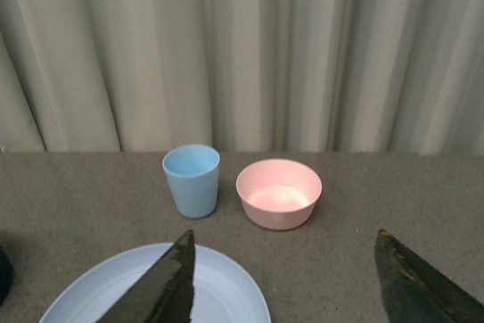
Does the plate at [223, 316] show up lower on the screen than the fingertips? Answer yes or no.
Yes.

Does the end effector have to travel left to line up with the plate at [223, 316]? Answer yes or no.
Yes

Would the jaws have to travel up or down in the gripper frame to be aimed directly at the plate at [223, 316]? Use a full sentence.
To aim directly at the plate at [223, 316], the end effector must shift, in its own frame, down.

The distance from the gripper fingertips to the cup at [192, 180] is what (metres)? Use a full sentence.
The cup at [192, 180] is located 0.365 m from the end effector's fingertips.

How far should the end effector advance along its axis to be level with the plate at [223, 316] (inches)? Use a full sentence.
To be level with the plate at [223, 316], the gripper must still advance 6.3 in.

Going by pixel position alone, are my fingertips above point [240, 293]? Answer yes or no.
Yes.

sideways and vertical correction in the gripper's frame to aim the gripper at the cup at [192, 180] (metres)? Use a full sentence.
The alignment correction needed for the cup at [192, 180] in gripper coordinates is 0.083 m to the left and 0.182 m down.

